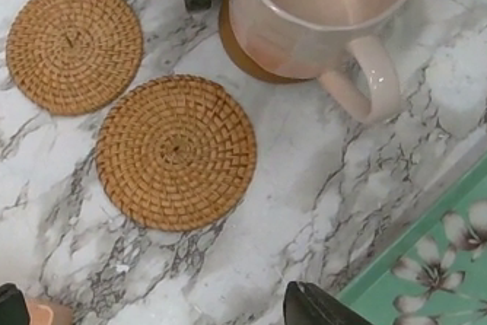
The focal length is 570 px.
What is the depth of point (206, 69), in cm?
39.5
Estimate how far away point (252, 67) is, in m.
0.385
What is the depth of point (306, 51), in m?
0.282
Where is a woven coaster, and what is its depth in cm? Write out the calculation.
Pixel: (178, 147)
Opposite edges: (121, 209), (232, 98)
Size in the image = sqrt((232 - 121)**2 + (209 - 98)**2) = 157 px
Actual size ~ 10.6 cm
Depth = focal length * actual size / size in the image = 570 * 10.6 / 157 = 38.5 cm
